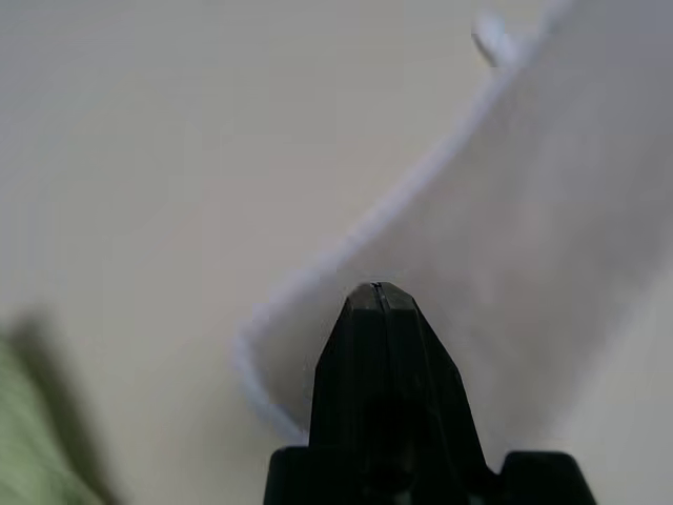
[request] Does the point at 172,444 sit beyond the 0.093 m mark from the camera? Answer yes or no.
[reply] Yes.
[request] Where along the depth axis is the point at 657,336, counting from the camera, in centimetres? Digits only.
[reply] 15.6
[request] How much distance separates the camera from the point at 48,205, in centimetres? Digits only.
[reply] 26.0
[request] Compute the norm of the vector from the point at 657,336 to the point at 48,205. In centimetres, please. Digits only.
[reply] 32.9
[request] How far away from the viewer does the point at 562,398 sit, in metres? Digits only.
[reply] 0.151
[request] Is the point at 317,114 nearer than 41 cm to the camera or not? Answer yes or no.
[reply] Yes.
